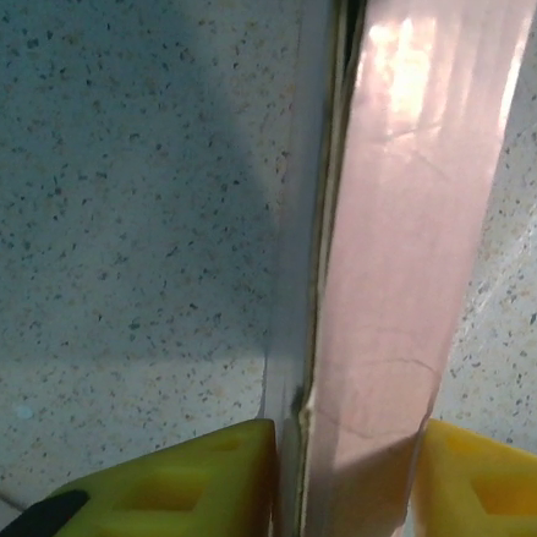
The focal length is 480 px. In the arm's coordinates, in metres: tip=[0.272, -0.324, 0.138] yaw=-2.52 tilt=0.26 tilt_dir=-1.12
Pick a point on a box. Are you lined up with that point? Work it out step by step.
Box: at (399, 222)
Spot straight below the gripper: (341, 445)
Offset right in the picture ≈ 0.007 m
Offset up in the picture ≈ 0.046 m
Picture right, in the arm's axes = (cos(yaw), sin(yaw)) = (cos(-2.52), sin(-2.52)) = (-0.813, -0.582)
Picture up, in the arm's axes = (-sin(yaw), cos(yaw)) = (0.582, -0.813)
Move = offset right × picture right + offset up × picture up = 0.007 × (-0.813, -0.582) + 0.046 × (0.582, -0.813) = (0.021, -0.041) m
Target = tip + move = (0.272, -0.324) + (0.021, -0.041) = (0.293, -0.365) m
Length of the move = √(0.021² + (-0.041)²) = 0.046 m
Lined up (within 0.02 m)? 0.046 ≥ 0.02, so no
